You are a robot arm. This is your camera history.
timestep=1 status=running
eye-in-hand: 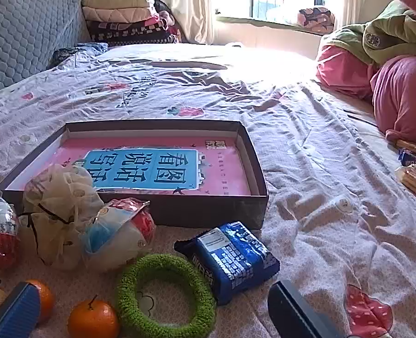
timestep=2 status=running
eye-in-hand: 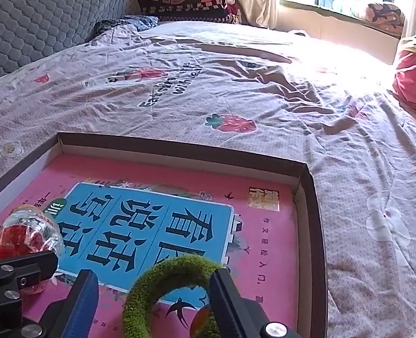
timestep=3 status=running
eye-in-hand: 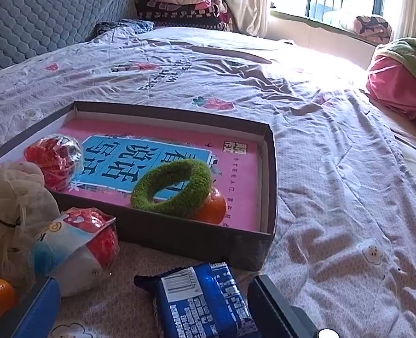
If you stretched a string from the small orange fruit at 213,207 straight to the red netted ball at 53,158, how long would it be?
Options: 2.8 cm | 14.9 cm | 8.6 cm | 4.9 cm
14.9 cm
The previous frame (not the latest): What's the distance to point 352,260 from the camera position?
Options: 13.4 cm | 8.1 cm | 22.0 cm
22.0 cm
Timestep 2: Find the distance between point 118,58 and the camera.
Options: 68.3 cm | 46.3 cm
68.3 cm
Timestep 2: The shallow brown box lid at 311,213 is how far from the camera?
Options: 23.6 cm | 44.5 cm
23.6 cm
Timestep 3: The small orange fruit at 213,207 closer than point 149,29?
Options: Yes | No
Yes
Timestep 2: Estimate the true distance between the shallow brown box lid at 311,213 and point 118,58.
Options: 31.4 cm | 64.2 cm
64.2 cm
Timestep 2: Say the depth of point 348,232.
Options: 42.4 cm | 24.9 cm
24.9 cm
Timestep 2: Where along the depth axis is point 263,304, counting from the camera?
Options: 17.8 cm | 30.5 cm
17.8 cm
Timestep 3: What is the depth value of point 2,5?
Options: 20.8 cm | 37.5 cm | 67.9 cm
67.9 cm
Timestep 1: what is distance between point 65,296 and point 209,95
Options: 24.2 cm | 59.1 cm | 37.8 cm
59.1 cm
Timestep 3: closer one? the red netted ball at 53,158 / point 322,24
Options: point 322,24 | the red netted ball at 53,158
the red netted ball at 53,158
